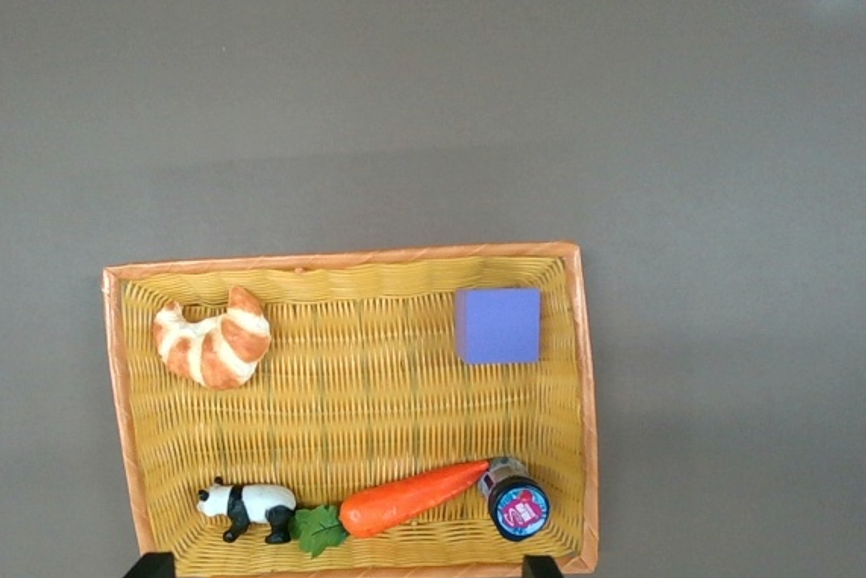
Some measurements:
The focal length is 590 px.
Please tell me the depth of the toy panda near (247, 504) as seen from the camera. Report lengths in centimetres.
52.9 centimetres
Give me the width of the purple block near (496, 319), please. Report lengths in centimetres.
7.0 centimetres
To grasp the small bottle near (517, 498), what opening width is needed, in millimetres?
44 millimetres
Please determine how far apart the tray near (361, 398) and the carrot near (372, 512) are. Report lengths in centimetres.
10.4 centimetres
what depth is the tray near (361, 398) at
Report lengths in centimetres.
55.0 centimetres
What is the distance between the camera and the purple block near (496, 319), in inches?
18.9 inches
